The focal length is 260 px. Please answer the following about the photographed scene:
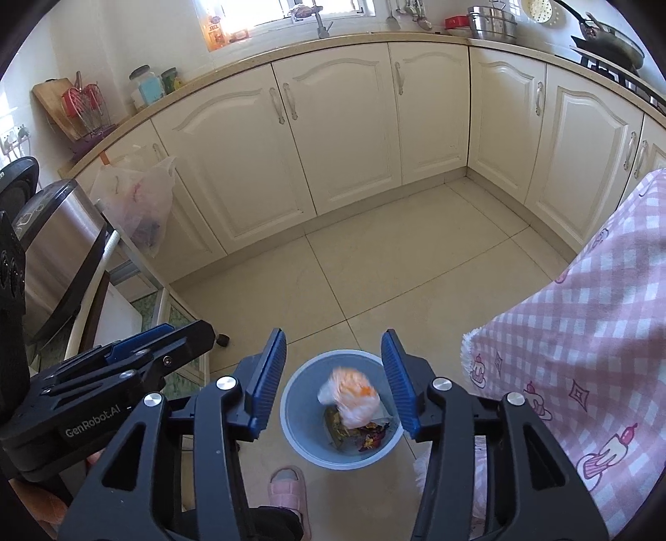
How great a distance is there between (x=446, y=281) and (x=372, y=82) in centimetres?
78.0

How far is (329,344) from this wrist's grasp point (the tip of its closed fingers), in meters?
0.704

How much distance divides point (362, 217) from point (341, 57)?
2.332ft

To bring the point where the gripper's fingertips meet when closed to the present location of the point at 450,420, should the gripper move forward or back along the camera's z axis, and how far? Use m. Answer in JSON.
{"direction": "back", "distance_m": 0.071}

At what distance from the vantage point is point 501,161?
92.7cm

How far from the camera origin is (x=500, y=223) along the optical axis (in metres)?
0.979

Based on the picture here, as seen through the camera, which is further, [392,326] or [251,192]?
[251,192]

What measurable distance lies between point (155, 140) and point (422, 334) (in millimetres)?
1086

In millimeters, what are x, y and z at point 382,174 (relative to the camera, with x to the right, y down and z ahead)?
(222, -424, 1058)

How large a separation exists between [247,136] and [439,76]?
32.35 inches

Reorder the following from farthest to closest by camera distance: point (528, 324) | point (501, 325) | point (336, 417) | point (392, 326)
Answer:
point (392, 326) > point (336, 417) > point (501, 325) > point (528, 324)

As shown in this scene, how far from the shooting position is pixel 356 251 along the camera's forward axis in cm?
103.6

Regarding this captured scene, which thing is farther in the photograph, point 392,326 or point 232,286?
point 232,286

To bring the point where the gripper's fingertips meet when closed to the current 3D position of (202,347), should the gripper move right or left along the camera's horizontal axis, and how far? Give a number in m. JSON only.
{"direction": "left", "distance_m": 0.072}

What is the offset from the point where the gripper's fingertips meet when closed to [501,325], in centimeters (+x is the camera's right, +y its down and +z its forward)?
(20.8, 3.1, 13.3)

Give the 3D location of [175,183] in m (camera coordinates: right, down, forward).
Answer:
(-0.563, -0.313, 0.761)

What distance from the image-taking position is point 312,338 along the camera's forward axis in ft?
2.722

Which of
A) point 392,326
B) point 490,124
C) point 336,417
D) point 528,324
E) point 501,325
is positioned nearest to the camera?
point 528,324

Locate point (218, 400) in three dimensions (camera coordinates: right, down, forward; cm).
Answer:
(-3.5, 4.0, 6.6)

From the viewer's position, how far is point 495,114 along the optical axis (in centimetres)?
80.5

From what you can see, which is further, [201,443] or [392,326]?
[392,326]

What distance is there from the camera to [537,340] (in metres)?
0.182

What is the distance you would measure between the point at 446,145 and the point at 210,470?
1.331 m

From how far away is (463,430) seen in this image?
0.053 meters

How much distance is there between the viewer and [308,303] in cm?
92.5

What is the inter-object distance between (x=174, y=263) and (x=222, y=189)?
414 mm

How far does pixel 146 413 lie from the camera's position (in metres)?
0.054
